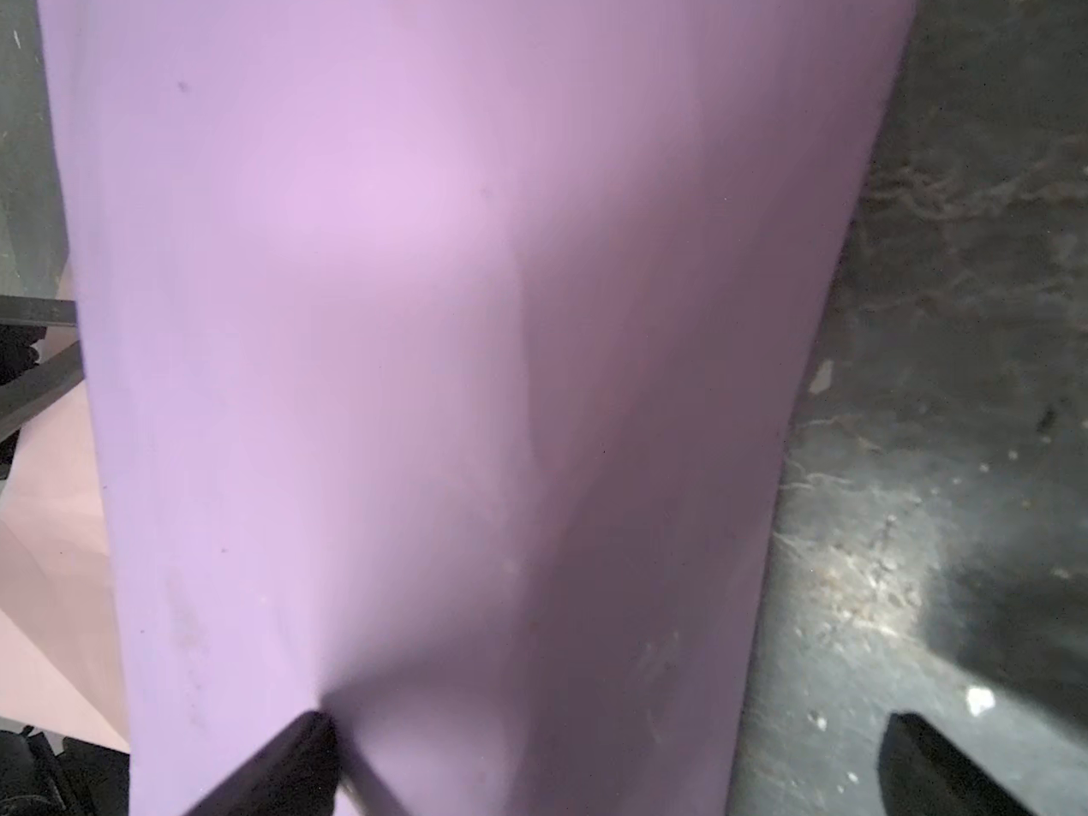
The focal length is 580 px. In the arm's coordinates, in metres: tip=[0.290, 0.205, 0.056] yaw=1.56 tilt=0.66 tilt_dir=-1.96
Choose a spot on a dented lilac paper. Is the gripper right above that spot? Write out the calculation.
Dented lilac paper: pixel (310, 63)
Spot straight below the gripper: (732, 600)
Error right in the picture ≈ -0.016 m
Error up in the picture ≈ 0.090 m
Picture right, in the arm's axes = (cos(yaw), sin(yaw)) = (cos(1.56), sin(1.56)) = (0.011, 1.000)
Picture up, in the arm's axes = (-sin(yaw), cos(yaw)) = (-1.000, 0.011)
Move = error right × picture right + error up × picture up = -0.016 × (0.011, 1.000) + 0.090 × (-1.000, 0.011) = (-0.090, -0.015) m
Goal = tip + move = (0.290, 0.205) + (-0.090, -0.015) = (0.200, 0.190) m
Length of the move = √((-0.090)² + (-0.015)²) = 0.091 m
Lined up (within 0.02 m)? 0.091 ≥ 0.02, so no
